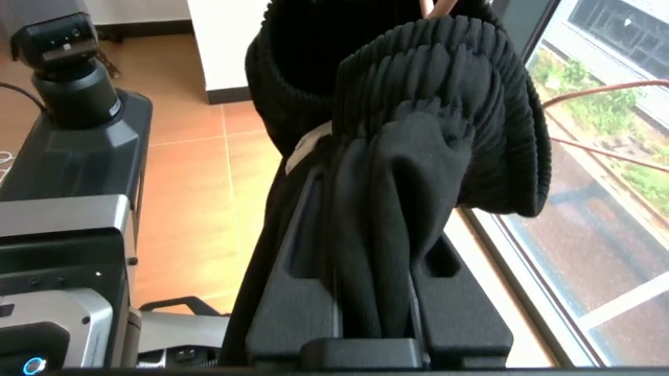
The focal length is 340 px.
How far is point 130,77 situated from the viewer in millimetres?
1913

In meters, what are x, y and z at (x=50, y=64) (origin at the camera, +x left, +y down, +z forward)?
(0.327, -0.148, 0.391)

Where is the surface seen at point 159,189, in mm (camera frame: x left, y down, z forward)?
(701, 0, 1386)

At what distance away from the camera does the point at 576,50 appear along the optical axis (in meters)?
0.825

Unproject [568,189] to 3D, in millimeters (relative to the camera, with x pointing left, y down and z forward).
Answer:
(-791, 0, 1095)

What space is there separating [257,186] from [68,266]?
1042mm

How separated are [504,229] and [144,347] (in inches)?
49.49

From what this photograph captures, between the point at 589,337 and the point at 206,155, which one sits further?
the point at 206,155

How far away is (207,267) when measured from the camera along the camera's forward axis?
117.2 cm

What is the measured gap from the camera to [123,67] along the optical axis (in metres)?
1.984

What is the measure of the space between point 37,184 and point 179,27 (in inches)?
83.31

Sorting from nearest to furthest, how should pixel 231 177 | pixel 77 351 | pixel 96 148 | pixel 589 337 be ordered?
1. pixel 77 351
2. pixel 96 148
3. pixel 589 337
4. pixel 231 177

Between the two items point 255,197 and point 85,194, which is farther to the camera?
point 255,197

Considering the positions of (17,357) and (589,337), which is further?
(589,337)

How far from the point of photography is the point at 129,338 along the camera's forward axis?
411 mm

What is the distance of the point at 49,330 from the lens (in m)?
0.328

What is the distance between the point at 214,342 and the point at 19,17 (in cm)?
73.4

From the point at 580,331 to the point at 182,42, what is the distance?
2.541m

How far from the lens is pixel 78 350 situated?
1.039 feet

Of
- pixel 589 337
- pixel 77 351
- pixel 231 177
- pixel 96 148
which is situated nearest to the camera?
pixel 77 351

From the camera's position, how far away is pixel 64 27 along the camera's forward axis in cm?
37.1

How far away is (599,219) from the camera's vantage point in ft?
3.356

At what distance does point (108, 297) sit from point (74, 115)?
25.1 centimetres
